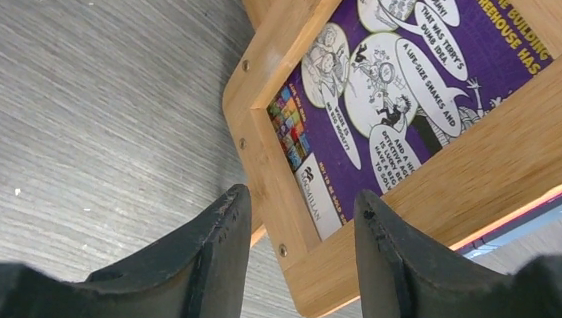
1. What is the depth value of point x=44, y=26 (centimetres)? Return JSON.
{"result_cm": 22.6}
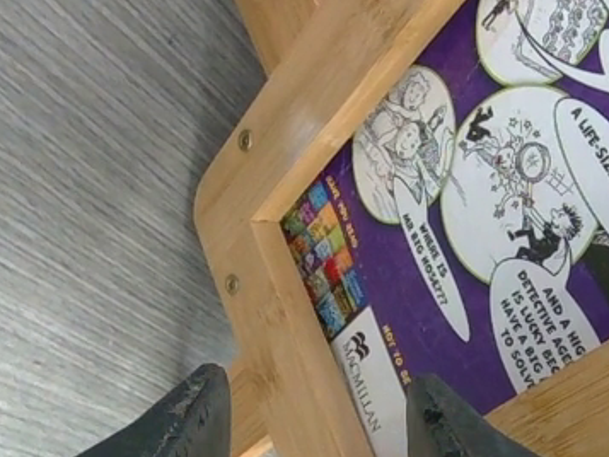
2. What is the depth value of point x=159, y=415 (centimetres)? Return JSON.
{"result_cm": 11.4}
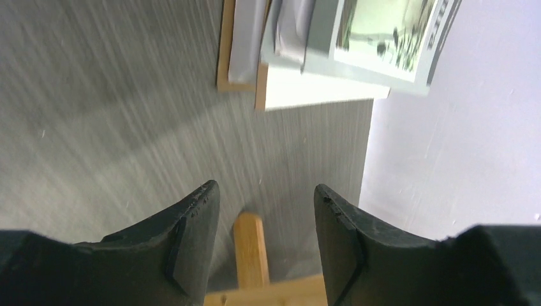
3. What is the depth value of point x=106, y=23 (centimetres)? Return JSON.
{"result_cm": 14.0}
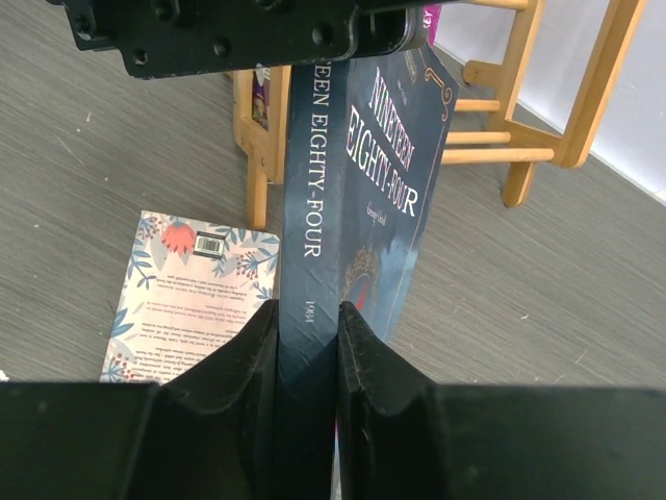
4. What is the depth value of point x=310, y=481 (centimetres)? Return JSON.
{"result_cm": 10.8}
